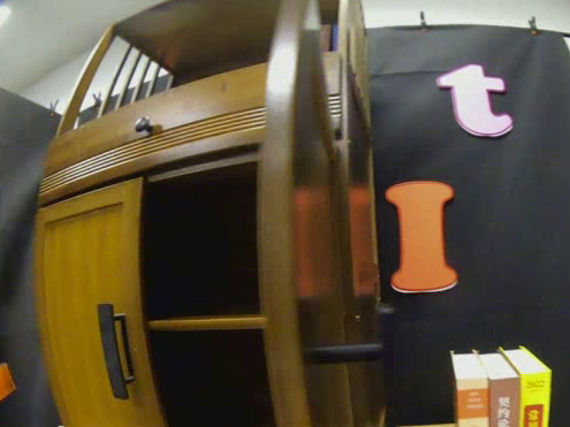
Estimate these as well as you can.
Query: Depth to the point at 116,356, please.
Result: 44.4 centimetres
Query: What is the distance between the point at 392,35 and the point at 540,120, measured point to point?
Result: 63.2 centimetres
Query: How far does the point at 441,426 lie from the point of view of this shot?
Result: 71.2 centimetres
